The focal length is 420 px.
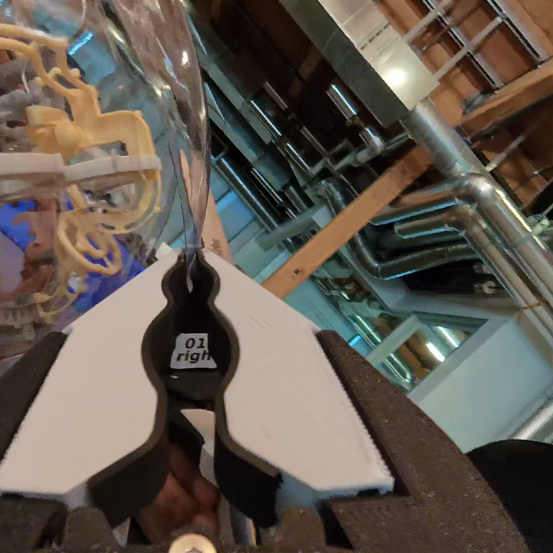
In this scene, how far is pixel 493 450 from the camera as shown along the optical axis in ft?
1.311

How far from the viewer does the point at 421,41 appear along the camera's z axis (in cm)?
338.9

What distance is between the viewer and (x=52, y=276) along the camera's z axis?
0.363ft

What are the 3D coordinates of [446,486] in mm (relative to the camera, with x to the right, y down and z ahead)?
(25, 33, 70)

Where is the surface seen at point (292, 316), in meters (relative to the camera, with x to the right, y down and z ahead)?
(0.002, 0.010, 0.103)

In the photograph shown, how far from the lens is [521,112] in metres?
2.609

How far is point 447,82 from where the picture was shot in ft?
11.388

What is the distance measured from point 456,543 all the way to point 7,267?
0.368 ft

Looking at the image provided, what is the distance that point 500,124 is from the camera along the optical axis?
280.5 centimetres

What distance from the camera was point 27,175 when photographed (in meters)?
0.104

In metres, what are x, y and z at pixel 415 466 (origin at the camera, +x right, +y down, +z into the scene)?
(0.021, 0.031, 0.072)

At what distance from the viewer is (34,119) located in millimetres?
105

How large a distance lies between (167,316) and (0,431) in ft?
0.144

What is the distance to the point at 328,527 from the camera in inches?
2.41
